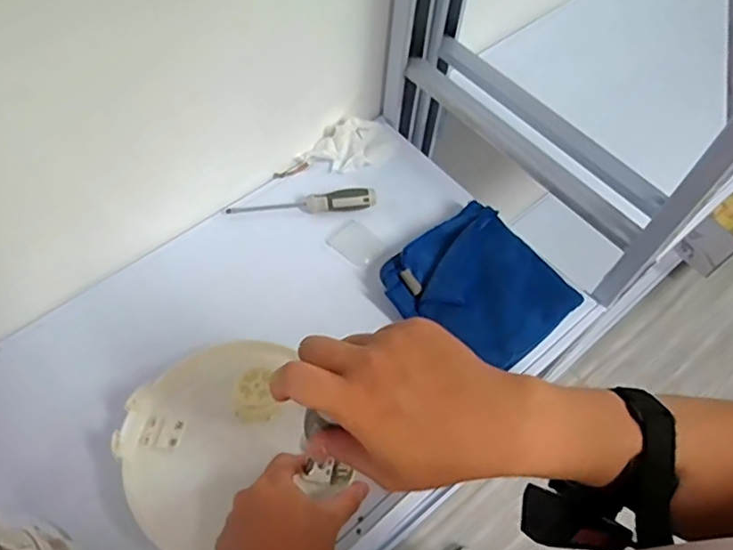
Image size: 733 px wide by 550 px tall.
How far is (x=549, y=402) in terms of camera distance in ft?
1.057

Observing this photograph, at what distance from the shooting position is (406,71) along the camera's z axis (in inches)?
30.39

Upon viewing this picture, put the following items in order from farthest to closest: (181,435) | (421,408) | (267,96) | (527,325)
(267,96), (527,325), (181,435), (421,408)

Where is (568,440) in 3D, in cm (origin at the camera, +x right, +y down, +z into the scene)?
(11.0, 9.0, 31.5)

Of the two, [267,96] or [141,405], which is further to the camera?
[267,96]

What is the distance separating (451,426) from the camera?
315 millimetres

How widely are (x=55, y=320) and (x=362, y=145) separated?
44.7 cm

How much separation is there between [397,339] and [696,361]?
6.359 feet

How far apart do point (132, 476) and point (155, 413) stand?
6.3 centimetres

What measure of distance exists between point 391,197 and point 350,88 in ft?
0.508

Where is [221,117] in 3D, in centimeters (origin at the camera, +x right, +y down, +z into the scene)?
(-19.0, -20.5, 75.0)

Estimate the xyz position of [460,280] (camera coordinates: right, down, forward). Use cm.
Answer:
(10.9, 0.7, 66.7)

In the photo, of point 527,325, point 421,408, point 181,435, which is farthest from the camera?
point 527,325

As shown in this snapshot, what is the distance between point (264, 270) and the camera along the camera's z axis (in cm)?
73.7

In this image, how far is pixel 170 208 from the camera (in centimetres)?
76.8

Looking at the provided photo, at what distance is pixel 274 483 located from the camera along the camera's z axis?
465 millimetres

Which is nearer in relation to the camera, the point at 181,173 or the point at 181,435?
the point at 181,435

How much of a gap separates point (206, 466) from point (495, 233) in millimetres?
415

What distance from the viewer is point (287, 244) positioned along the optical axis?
732 mm

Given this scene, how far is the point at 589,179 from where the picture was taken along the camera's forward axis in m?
0.678

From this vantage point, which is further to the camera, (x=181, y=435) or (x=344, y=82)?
(x=344, y=82)

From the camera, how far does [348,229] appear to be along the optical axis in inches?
28.76

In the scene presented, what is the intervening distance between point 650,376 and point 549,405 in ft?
6.158
